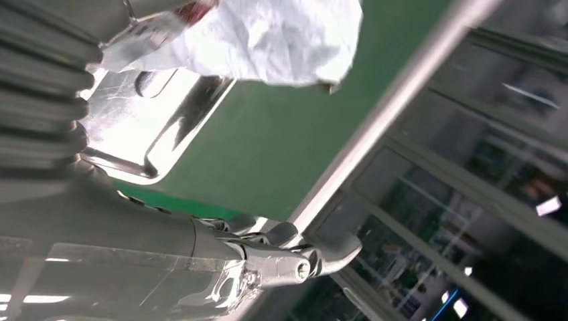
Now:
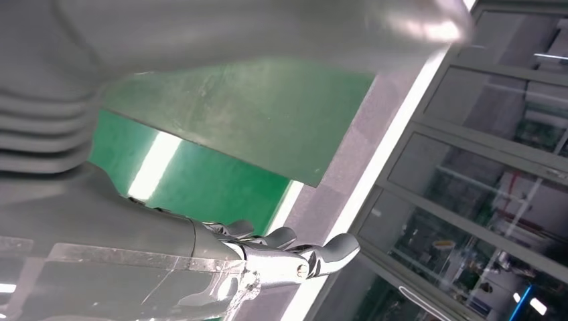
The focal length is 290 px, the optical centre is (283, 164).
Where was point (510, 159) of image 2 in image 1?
[463, 188]
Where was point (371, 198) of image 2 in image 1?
[334, 199]
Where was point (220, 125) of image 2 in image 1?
[204, 177]
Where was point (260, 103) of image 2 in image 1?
[246, 157]
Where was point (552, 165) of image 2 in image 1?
[495, 198]
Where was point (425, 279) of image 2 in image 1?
[367, 279]
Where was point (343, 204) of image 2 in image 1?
[307, 202]
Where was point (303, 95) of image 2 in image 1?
[287, 148]
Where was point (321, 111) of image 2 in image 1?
[301, 160]
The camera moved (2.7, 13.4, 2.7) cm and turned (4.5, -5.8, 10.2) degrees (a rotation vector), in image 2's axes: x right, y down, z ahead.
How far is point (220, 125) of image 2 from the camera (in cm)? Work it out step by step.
In image 1: (204, 177)
Lens distortion: small
Corrected for the turn = (204, 177) rotated by (-4.5, 5.8, -10.2) degrees = (240, 210)
Parallax in y = 210 - 125 = 85 px
Pixels from centre = 210 - 164 = 46 px
Depth = (focal length * move down - pixels from centre * move ahead) / parallax = (290 * 13.4 - 46 * 2.7) / 85 = (3886 - 124.2) / 85 = 3761.8 / 85 = 44.3 cm
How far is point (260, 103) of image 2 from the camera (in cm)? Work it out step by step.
In image 1: (246, 157)
Lens distortion: small
Corrected for the turn = (246, 157) rotated by (-4.5, 5.8, -10.2) degrees = (277, 184)
Parallax in y = 184 - 103 = 81 px
Pixels from centre = 184 - 164 = 20 px
Depth = (focal length * move down - pixels from centre * move ahead) / parallax = (290 * 13.4 - 20 * 2.7) / 81 = (3886 - 54) / 81 = 3832 / 81 = 47.3 cm
